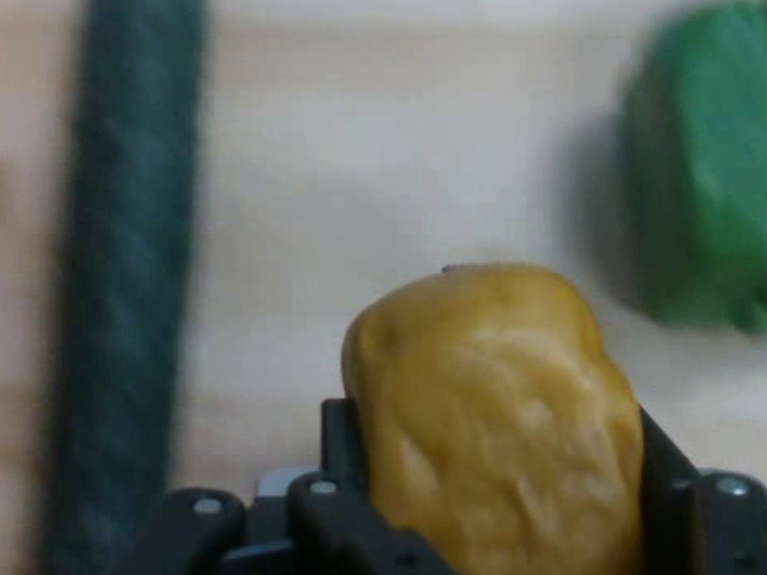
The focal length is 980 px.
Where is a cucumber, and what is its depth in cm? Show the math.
Position in the image: (125, 275)
Opposite edges: (61, 264), (189, 274)
Span in the image = √((189 - 61)² + (274 - 264)²) = 128 px
Real span ≈ 3.5 cm
Depth = focal length × real span / span in the image = 980 × 3.5 / 128 = 26.8 cm
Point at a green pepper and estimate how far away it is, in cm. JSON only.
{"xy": [733, 176], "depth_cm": 22.8}
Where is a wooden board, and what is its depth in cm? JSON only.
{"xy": [351, 127], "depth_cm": 30.1}
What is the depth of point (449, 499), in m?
0.146
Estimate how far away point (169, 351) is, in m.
0.264
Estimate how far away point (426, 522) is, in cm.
14.5
